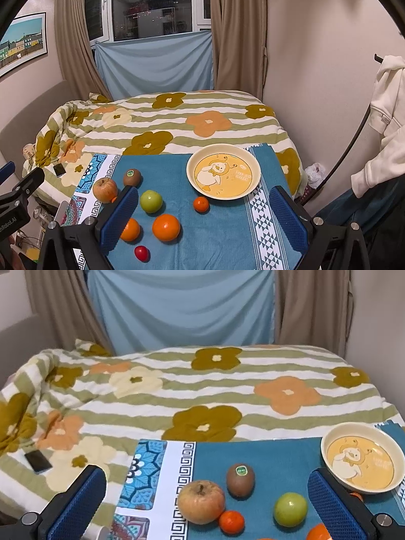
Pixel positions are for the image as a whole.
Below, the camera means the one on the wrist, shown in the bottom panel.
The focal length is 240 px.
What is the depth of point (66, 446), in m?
0.788
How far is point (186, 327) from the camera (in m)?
1.652
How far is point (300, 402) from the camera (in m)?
0.941
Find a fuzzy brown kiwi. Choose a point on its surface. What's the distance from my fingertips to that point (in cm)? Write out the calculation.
Where the fingertips would meet: at (208, 461), depth ≈ 13.1 cm
Fuzzy brown kiwi: at (240, 480), depth ≈ 38.3 cm
Ahead = object depth - fingertip depth = 38.3 - 13.1 = 25.2 cm
Right of the fingertips ≈ 5.3 cm
Down from the fingertips ≈ 10.1 cm
Total distance = √(ahead² + right² + down²) = √(25.2² + 5.3² + 10.1²) = 27.7 cm
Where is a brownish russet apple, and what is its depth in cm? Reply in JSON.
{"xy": [201, 502], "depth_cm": 32.2}
